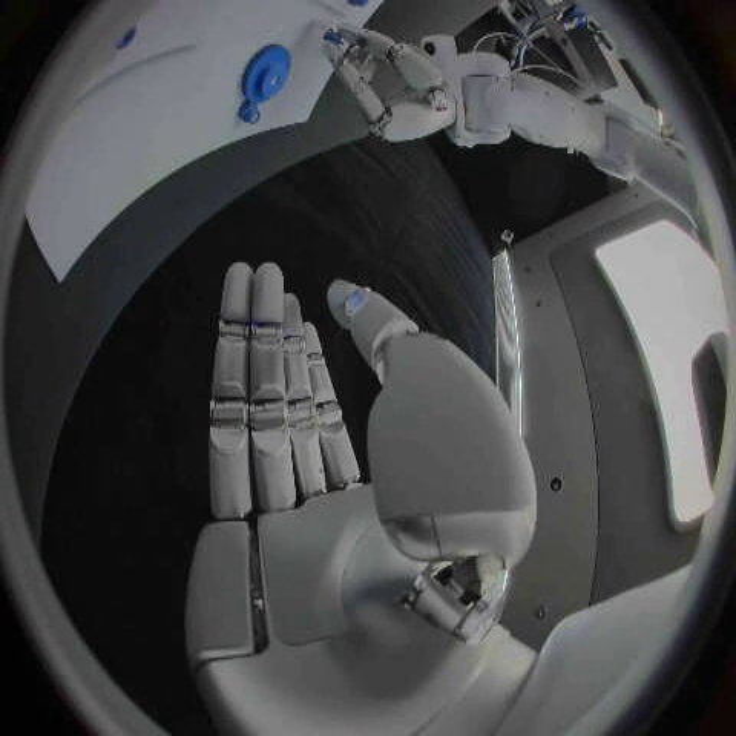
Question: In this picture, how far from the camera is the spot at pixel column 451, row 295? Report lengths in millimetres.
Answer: 1417 mm

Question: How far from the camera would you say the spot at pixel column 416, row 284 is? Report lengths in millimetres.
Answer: 1112 mm

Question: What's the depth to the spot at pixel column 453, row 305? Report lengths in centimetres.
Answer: 140.3 cm

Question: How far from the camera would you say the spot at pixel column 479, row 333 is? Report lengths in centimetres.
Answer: 171.8 cm

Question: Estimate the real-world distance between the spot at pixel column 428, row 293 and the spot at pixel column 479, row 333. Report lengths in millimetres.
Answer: 866 mm

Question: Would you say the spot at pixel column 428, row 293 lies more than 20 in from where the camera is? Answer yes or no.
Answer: yes

